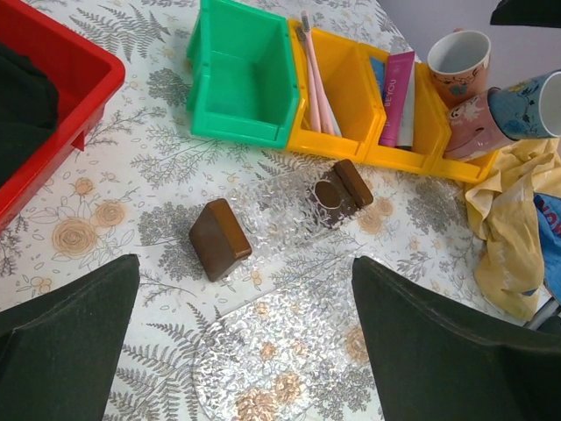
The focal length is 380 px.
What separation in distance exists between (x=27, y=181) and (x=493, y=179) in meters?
0.636

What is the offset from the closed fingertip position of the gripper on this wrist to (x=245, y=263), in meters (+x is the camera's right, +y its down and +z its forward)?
(-0.025, 0.038, 0.265)

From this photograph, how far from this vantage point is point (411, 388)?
0.323 feet

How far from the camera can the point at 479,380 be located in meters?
0.071

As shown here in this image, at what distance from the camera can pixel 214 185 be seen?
1.441ft

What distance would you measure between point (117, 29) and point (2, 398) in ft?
1.709

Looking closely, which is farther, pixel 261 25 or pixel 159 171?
pixel 261 25

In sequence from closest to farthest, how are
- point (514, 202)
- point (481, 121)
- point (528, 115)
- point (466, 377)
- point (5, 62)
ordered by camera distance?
1. point (466, 377)
2. point (5, 62)
3. point (528, 115)
4. point (481, 121)
5. point (514, 202)

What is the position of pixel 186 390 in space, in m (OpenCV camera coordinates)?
(-0.085, 0.162, 0.331)

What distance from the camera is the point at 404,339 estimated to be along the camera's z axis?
0.102 m

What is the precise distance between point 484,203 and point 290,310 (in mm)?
391

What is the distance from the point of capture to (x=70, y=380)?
8.9 centimetres

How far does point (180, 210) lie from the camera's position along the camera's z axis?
1.330 feet

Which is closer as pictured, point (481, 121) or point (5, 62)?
point (5, 62)

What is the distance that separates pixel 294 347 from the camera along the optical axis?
0.395 m

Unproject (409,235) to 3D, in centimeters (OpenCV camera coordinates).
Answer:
(18.2, 3.5, 54.9)

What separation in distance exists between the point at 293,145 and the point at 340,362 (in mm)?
261

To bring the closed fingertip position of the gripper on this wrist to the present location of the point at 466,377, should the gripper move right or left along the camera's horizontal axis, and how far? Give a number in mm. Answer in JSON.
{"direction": "right", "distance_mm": 49}

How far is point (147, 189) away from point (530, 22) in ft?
1.340

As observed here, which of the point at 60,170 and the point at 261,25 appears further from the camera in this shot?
the point at 261,25

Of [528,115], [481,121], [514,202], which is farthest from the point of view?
[514,202]

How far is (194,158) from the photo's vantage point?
17.44 inches

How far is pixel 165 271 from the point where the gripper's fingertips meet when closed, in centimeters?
24.6

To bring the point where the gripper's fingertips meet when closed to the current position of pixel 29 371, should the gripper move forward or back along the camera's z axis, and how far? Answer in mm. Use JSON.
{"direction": "back", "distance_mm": 76}

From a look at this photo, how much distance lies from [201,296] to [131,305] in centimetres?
24.3

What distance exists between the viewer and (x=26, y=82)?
1.036 ft

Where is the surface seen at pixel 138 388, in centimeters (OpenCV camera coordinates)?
(-12.4, 15.4, 31.5)
